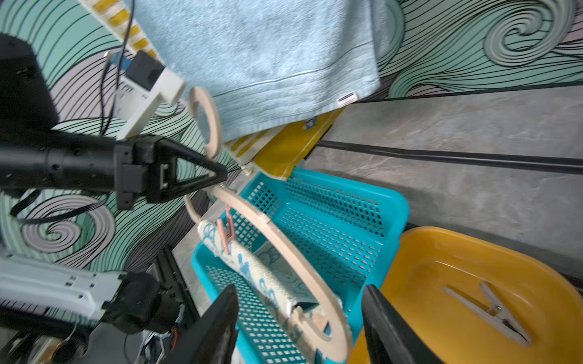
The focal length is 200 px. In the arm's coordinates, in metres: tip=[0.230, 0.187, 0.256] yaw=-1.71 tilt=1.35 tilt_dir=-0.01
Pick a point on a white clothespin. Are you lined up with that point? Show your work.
White clothespin: pixel (499, 316)
Going straight down, the gripper lands: below the picture
Gap right in the picture ≈ 0.126 m
Gap up in the picture ≈ 0.043 m
Picture right, in the arm's axes = (cos(yaw), sin(yaw)) = (cos(-1.71), sin(-1.71)) = (-0.139, -0.990)
Picture up, in the arm's axes = (-sin(yaw), cos(yaw)) = (0.990, -0.139)
Move = gap right × picture right + gap up × picture up = 0.126 × (-0.139, -0.990) + 0.043 × (0.990, -0.139) = (0.025, -0.131) m
Goal = tip + move = (0.230, 0.187) + (0.025, -0.131) = (0.255, 0.056) m
Length of the move = √(0.025² + (-0.131)²) = 0.133 m
Lined up (within 0.02 m)? 0.133 ≥ 0.02, so no
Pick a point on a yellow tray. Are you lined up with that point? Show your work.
Yellow tray: pixel (442, 257)
Going straight down, the gripper lands: below the picture
Gap right in the picture ≈ 0.102 m
Gap up in the picture ≈ 0.115 m
Picture right, in the arm's axes = (cos(yaw), sin(yaw)) = (cos(-1.71), sin(-1.71)) = (-0.139, -0.990)
Picture up, in the arm's axes = (-sin(yaw), cos(yaw)) = (0.990, -0.139)
Move = gap right × picture right + gap up × picture up = 0.102 × (-0.139, -0.990) + 0.115 × (0.990, -0.139) = (0.100, -0.117) m
Goal = tip + move = (0.230, 0.187) + (0.100, -0.117) = (0.330, 0.070) m
Length of the move = √(0.100² + (-0.117)²) = 0.154 m
Lined up (within 0.02 m)? 0.154 ≥ 0.02, so no
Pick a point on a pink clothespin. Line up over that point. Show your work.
Pink clothespin: pixel (229, 237)
Going straight down, the gripper lands: below the picture
Gap right in the picture ≈ -0.174 m
Gap up in the picture ≈ 0.145 m
Picture right, in the arm's axes = (cos(yaw), sin(yaw)) = (cos(-1.71), sin(-1.71)) = (-0.139, -0.990)
Picture up, in the arm's axes = (-sin(yaw), cos(yaw)) = (0.990, -0.139)
Move = gap right × picture right + gap up × picture up = -0.174 × (-0.139, -0.990) + 0.145 × (0.990, -0.139) = (0.168, 0.152) m
Goal = tip + move = (0.230, 0.187) + (0.168, 0.152) = (0.398, 0.339) m
Length of the move = √(0.168² + 0.152²) = 0.227 m
Lined up before the move (within 0.02 m)? 0.227 ≥ 0.02, so no
